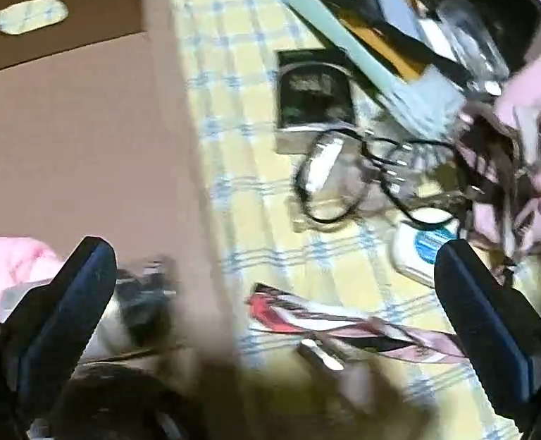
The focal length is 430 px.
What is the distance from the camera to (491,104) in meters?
0.277

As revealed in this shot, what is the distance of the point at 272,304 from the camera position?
224mm

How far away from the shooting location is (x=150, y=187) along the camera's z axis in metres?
0.265

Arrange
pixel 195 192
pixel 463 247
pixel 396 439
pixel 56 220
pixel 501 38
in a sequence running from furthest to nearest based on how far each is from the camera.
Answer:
pixel 501 38 > pixel 56 220 > pixel 396 439 > pixel 195 192 > pixel 463 247

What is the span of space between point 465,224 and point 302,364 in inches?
4.62

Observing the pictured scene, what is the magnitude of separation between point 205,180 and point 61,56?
0.182 m

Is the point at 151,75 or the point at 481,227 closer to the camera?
the point at 481,227

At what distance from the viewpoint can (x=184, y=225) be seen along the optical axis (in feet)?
0.521

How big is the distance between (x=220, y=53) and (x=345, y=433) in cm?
27.6

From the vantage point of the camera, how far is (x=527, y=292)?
9.06 inches

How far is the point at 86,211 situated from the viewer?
0.848ft

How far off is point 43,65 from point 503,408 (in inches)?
14.75

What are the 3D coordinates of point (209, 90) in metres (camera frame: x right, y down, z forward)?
(-0.043, -0.090, 0.293)

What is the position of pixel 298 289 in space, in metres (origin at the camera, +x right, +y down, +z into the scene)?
(0.015, 0.039, 0.240)

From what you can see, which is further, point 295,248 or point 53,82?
point 53,82

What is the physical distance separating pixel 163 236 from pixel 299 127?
0.341ft

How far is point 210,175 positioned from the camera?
26.6 centimetres

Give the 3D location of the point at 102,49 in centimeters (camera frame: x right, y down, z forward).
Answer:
(-14.0, -13.5, 31.8)

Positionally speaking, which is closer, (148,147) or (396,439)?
(396,439)

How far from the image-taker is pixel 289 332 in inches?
8.67

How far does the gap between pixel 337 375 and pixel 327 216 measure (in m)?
0.095

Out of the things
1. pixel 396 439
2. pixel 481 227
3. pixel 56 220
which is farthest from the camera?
pixel 56 220

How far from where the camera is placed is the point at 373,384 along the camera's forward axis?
21.4cm
